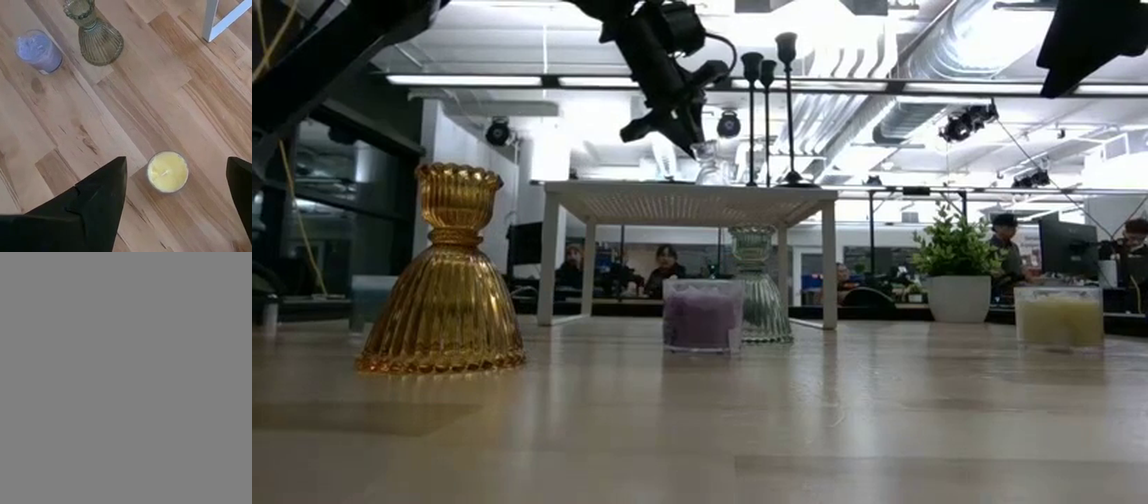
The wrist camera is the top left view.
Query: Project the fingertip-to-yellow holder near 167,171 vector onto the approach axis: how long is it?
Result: Around 14.4 cm to go.
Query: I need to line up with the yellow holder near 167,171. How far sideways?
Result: 0.2 cm to the left, roughly.
